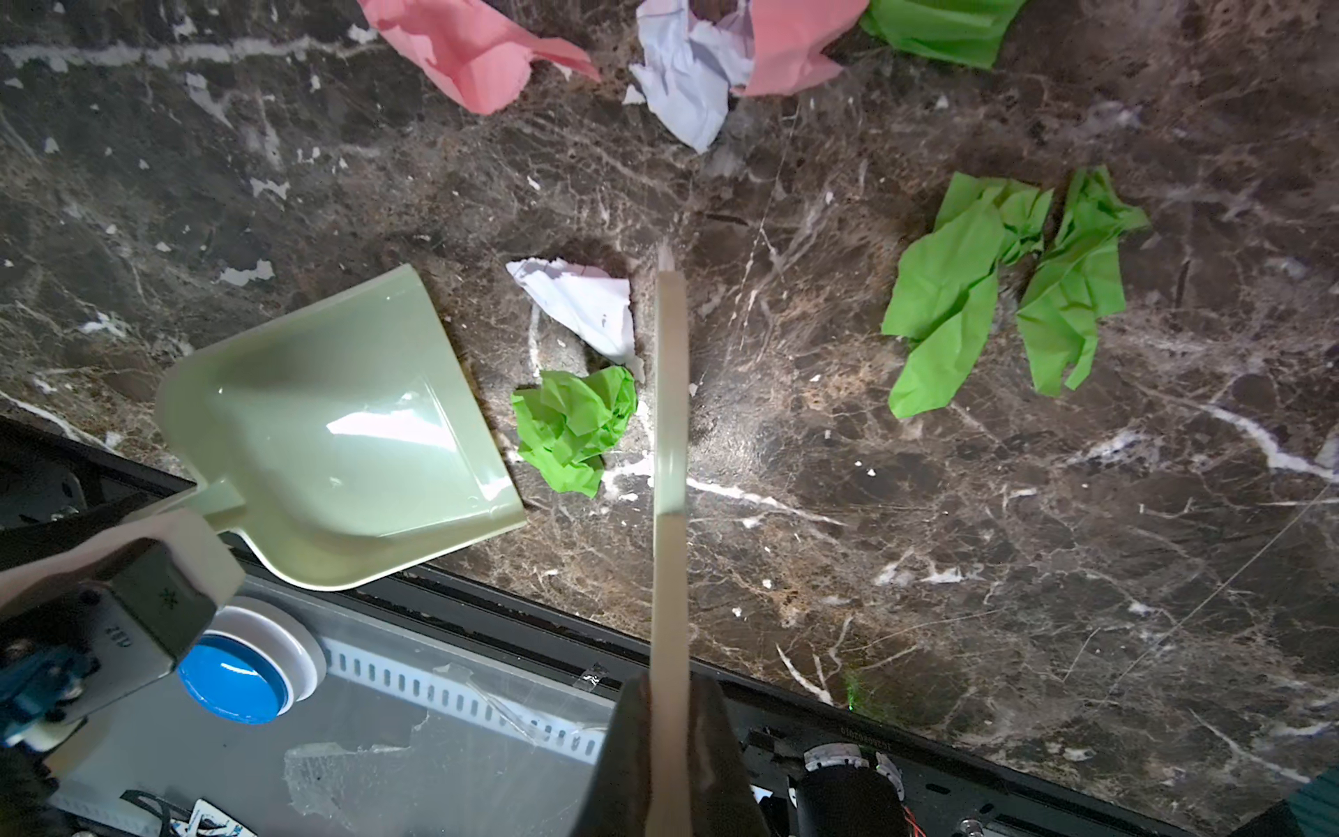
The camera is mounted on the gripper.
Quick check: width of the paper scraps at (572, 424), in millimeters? 50
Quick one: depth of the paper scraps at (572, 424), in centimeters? 20.8
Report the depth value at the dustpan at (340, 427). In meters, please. 0.238
